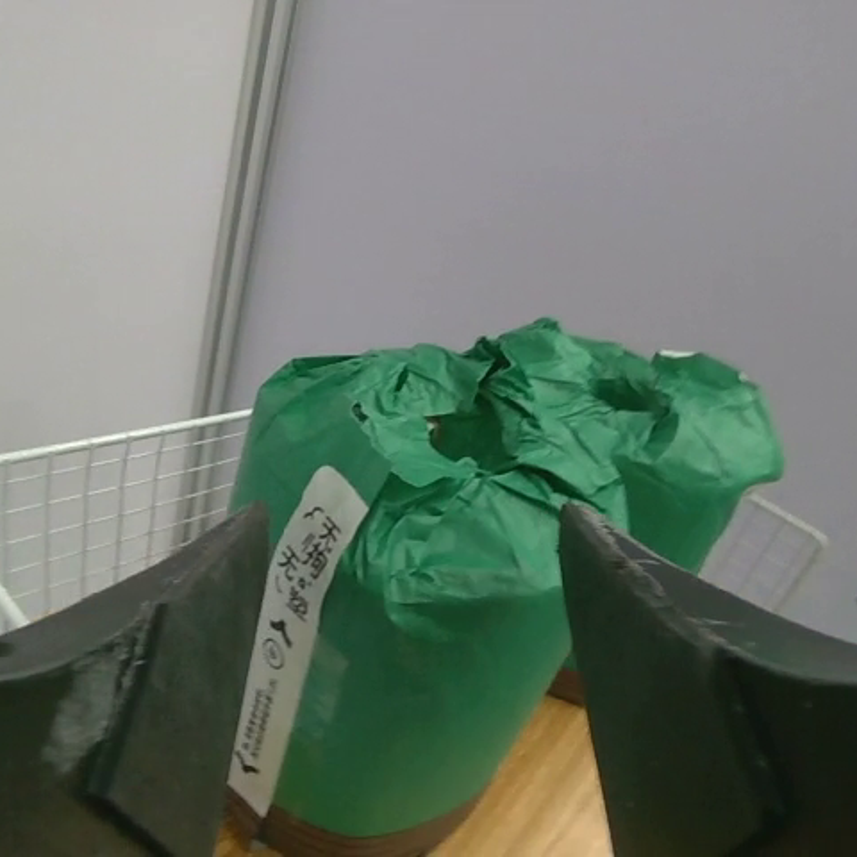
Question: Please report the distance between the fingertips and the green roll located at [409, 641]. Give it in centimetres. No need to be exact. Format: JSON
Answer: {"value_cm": 3}

